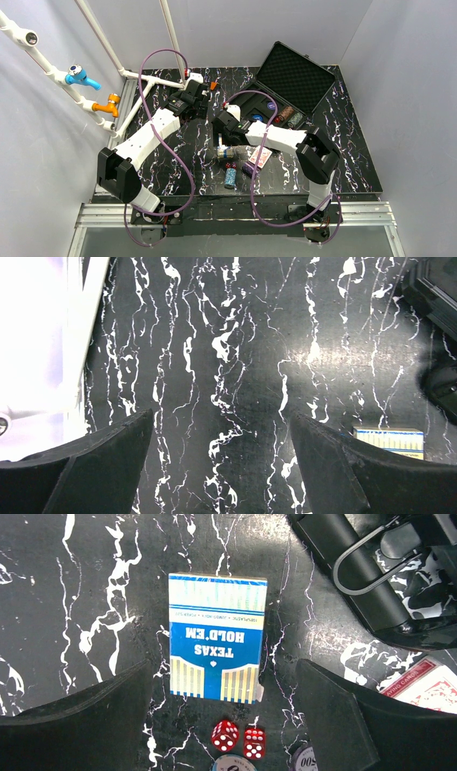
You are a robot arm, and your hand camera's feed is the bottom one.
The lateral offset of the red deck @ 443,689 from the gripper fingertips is 14.6 cm to the right.
